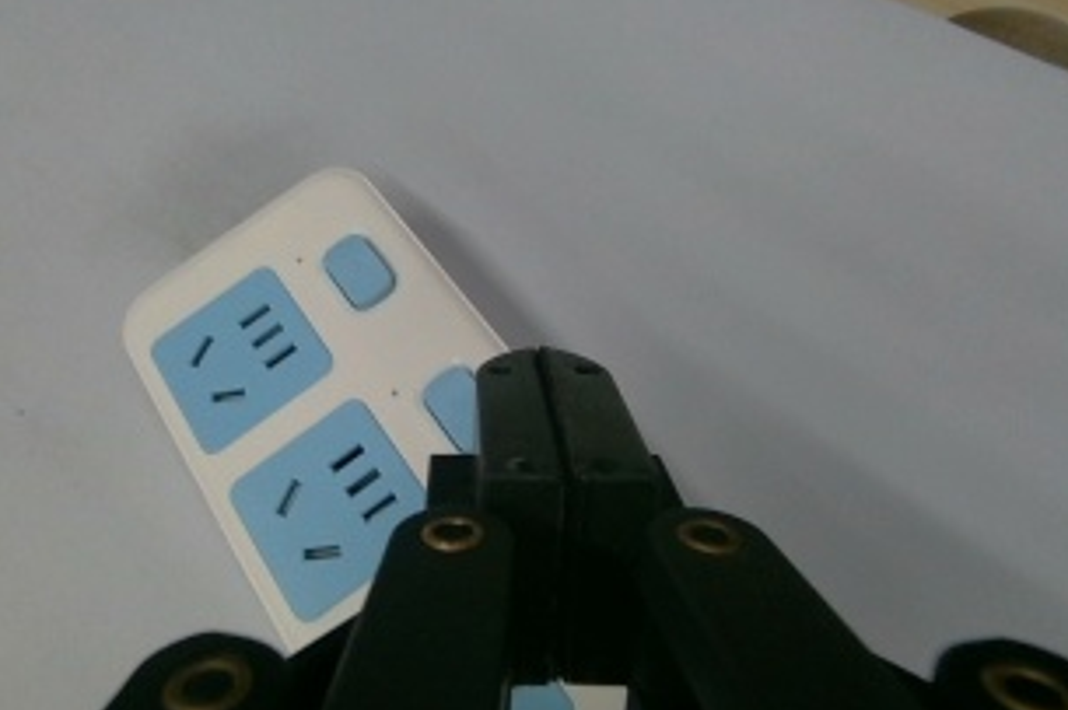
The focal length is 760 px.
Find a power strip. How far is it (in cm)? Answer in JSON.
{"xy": [313, 344], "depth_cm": 16.8}
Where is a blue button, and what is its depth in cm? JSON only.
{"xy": [358, 271], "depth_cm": 17.1}
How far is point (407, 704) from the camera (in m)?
0.05
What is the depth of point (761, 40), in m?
0.21
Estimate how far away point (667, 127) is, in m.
0.21
